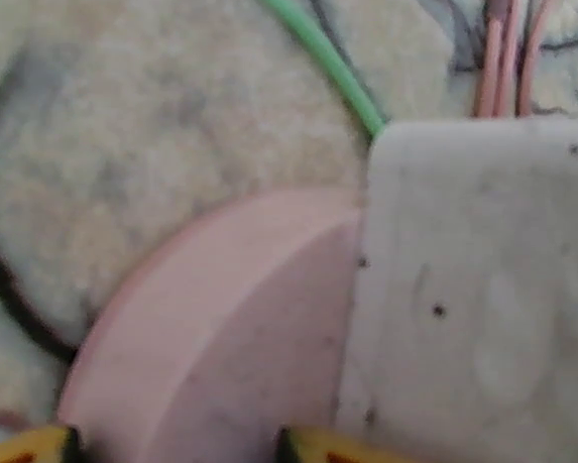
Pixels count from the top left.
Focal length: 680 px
**Question:** Quick one: depth of the pink round socket seen at (x=220, y=312)?
**Answer:** Around 89mm.

**Question:** Quick one: depth of the spot at (x=504, y=11)?
**Answer:** Around 165mm.

**Question:** Quick one: depth of the spot at (x=369, y=90)?
**Answer:** Around 141mm.

**Question:** Quick one: depth of the spot at (x=360, y=109)?
**Answer:** Around 138mm.

**Question:** Quick one: depth of the spot at (x=49, y=454)?
**Answer:** Around 80mm.

**Question:** Quick one: depth of the spot at (x=450, y=221)?
**Answer:** Around 86mm.

**Question:** What is the depth value of the spot at (x=425, y=256)?
**Answer:** Around 89mm.

